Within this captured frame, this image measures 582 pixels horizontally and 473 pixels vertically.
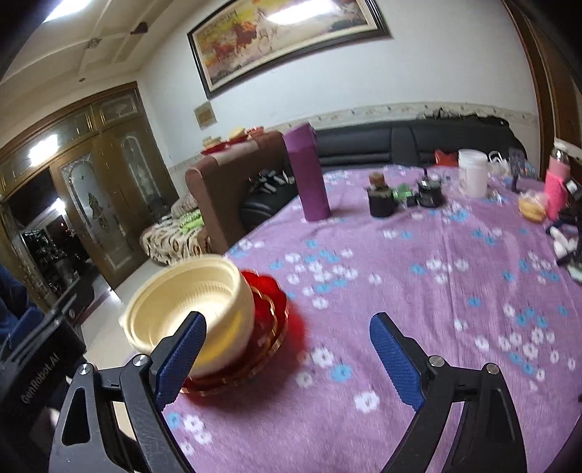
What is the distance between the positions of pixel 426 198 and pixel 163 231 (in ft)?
7.55

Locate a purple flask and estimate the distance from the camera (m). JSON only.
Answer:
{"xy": [309, 174], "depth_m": 0.459}

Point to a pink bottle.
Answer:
[556,185]

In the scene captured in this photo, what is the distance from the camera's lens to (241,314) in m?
0.20

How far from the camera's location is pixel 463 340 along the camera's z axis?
0.18 metres

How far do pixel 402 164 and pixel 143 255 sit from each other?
322.9cm

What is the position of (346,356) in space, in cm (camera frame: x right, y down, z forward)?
(6.6, 11.9, 22.7)

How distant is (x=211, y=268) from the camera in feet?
0.86

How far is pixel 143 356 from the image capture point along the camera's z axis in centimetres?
6.9

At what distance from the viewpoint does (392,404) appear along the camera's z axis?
16.2 cm

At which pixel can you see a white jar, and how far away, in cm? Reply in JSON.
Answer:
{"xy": [472, 174], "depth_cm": 37.1}

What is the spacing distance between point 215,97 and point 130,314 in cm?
248.4

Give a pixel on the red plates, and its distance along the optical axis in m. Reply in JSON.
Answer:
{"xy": [268, 312], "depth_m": 0.277}

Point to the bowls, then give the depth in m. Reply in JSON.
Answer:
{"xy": [192, 294], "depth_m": 0.274}

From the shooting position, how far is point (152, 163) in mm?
2688

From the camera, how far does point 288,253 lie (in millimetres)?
429

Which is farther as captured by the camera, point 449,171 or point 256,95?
point 256,95

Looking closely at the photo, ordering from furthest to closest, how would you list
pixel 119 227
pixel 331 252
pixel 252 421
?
1. pixel 119 227
2. pixel 331 252
3. pixel 252 421

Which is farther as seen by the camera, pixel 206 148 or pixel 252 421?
pixel 206 148

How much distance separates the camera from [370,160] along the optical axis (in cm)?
138.7

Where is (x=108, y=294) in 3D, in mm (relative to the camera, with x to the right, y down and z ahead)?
(-2383, 575, 2230)

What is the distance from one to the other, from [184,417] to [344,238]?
0.39m
